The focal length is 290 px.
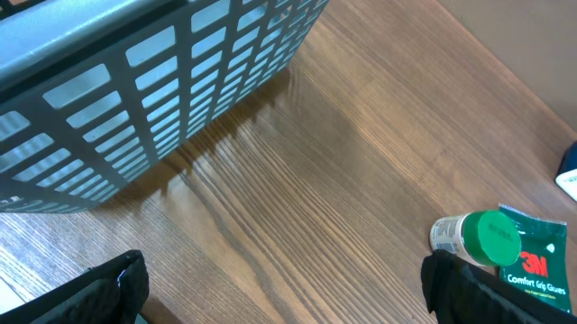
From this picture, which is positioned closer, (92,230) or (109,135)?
(109,135)

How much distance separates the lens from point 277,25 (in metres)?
0.233

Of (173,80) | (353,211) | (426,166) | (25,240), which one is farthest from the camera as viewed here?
(426,166)

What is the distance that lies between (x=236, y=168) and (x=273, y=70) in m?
0.131

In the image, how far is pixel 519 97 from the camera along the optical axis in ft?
1.879

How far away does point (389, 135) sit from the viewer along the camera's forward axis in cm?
45.4

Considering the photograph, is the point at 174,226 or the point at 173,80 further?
the point at 174,226

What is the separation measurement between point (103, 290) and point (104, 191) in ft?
0.778

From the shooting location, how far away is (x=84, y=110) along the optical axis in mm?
146

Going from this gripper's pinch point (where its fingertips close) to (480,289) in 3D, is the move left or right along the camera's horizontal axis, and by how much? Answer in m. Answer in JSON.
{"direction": "right", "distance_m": 0.048}

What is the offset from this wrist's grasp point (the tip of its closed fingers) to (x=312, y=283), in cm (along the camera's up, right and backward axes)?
(-11.3, 2.8, -25.7)

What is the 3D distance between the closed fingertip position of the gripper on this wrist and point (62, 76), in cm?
11.1

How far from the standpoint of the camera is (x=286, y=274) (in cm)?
34.7

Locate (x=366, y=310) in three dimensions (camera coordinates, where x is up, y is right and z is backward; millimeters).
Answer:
(-184, 95, -360)

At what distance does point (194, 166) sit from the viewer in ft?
1.171

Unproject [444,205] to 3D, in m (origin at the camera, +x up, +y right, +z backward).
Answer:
(-0.065, 0.235, -0.442)

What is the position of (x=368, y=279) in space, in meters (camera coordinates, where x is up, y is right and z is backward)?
(-0.149, 0.100, -0.373)

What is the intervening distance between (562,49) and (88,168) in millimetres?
733

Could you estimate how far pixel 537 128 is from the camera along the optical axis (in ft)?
1.835

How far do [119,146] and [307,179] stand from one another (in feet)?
0.781

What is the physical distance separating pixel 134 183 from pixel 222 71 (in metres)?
0.185

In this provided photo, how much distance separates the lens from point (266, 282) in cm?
33.9

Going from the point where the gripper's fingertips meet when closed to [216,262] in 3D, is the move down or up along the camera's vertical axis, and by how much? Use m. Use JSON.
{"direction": "down", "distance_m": 0.079}

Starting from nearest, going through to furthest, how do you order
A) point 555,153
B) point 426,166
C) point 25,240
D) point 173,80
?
point 173,80
point 25,240
point 426,166
point 555,153

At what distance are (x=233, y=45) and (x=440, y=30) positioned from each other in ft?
1.730

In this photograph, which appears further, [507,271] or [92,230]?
[507,271]

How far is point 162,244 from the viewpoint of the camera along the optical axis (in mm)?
321
